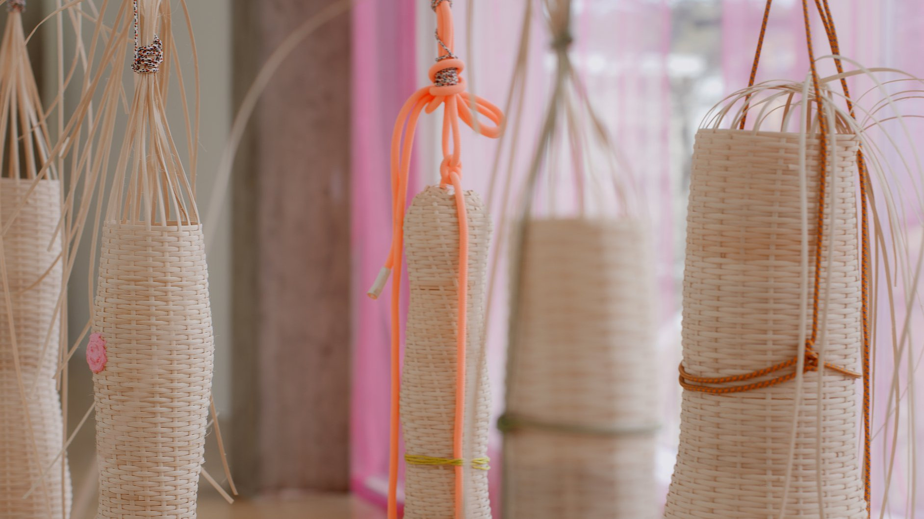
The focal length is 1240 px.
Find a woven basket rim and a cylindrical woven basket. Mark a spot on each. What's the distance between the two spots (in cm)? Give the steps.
Woven basket rim: at (780, 133), depth ≈ 112.1 cm
Cylindrical woven basket: at (768, 332), depth ≈ 112.1 cm
Difference in the image plane ≈ 18.0 cm
Depth difference = 112.1 - 112.1 = 0.0 cm
Straight-line distance = √(difference in the image plane² + depth difference²) = √(18.0² + 0.0²) = 18.0 cm
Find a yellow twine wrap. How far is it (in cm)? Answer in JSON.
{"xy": [447, 461], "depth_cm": 132.0}
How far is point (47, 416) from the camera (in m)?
1.54
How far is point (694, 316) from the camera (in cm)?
115.9
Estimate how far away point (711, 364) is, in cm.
114.8
